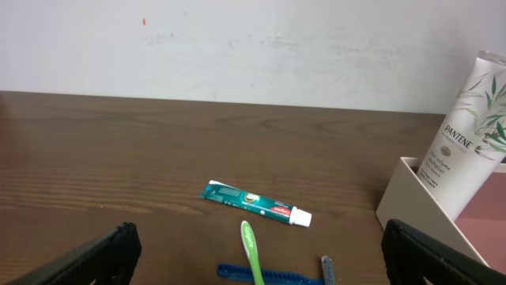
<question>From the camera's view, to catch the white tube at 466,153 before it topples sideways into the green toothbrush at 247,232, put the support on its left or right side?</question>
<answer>left</answer>
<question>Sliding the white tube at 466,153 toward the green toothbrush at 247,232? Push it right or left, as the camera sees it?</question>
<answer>left</answer>
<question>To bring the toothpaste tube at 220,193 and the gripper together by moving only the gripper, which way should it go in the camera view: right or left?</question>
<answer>left</answer>
